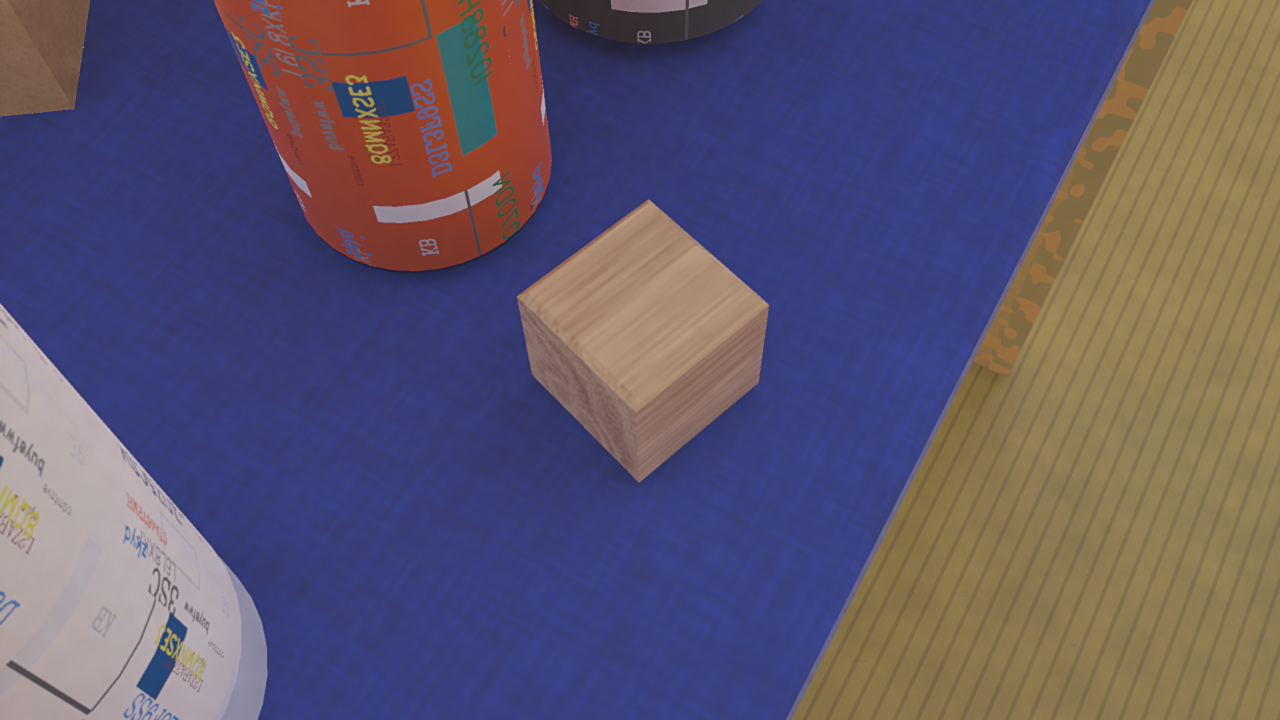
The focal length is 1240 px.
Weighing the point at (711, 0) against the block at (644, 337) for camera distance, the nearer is the block at (644, 337).
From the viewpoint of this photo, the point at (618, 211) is 26cm away.
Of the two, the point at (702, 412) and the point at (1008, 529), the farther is the point at (1008, 529).
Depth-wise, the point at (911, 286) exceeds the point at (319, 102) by 4cm.
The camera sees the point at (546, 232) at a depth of 26cm.
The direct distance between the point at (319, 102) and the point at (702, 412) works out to 8cm.
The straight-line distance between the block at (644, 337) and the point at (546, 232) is 6cm.
